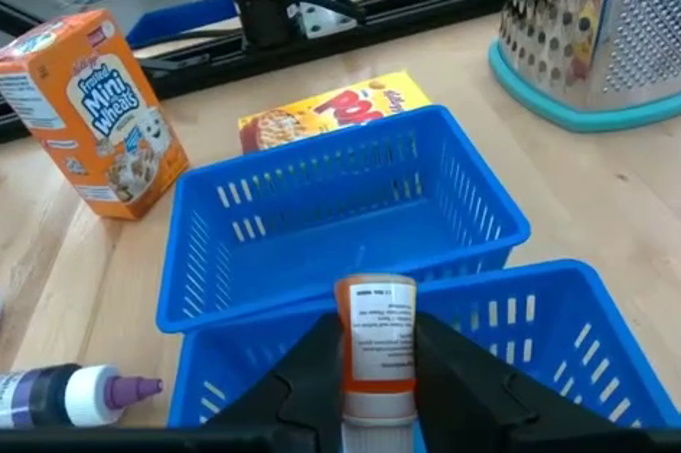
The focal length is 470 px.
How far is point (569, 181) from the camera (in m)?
0.27
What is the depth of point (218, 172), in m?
0.26
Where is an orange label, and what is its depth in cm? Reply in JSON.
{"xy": [64, 74], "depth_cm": 27.2}
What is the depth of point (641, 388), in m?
0.13
